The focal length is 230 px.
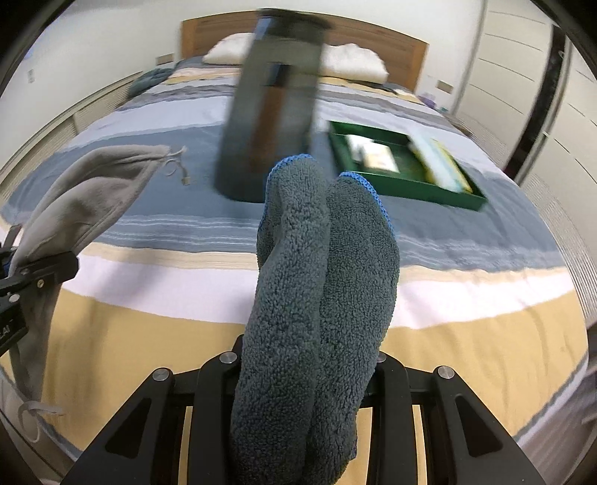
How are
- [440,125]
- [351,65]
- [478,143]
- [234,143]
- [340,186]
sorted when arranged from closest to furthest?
[340,186], [234,143], [440,125], [351,65], [478,143]

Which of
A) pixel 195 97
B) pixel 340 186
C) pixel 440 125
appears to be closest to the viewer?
pixel 340 186

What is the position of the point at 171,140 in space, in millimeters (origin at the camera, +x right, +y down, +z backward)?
(-286, -254, -409)

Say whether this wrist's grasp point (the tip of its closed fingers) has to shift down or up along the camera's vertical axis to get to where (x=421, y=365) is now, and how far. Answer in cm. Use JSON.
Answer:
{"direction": "down", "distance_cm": 7.7}

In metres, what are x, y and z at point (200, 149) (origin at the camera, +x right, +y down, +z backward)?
(-0.193, -0.205, -0.385)

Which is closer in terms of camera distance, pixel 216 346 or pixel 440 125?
pixel 216 346

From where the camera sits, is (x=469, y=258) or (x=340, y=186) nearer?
(x=340, y=186)

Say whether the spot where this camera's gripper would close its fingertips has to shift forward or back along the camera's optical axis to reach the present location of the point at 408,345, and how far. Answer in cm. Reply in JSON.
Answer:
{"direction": "forward", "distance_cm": 7.9}

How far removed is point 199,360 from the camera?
17.9 centimetres

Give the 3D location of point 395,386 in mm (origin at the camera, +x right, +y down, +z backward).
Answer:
(31, 42, -62)

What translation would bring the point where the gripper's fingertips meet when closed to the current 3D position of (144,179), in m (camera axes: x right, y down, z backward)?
(-0.121, -0.095, -0.012)

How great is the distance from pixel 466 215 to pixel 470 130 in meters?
1.722

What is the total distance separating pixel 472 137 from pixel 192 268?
210.8 cm

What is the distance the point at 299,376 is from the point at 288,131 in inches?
10.74

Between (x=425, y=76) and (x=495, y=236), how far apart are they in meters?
1.806

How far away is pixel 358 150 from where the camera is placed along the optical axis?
0.401 m

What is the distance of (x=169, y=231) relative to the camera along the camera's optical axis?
25.9 cm

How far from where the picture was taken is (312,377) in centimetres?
6.2

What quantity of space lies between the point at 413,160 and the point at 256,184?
385 mm

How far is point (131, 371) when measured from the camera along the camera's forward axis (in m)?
0.156

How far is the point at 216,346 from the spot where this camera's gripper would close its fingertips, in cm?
10.8

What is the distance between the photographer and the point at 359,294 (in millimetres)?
78

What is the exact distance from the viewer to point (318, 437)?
0.054 m

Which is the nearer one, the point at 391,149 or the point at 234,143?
the point at 234,143

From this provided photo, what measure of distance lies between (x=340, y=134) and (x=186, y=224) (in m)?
0.410

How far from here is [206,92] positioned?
0.689 meters

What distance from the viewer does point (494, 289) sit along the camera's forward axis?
0.269 meters
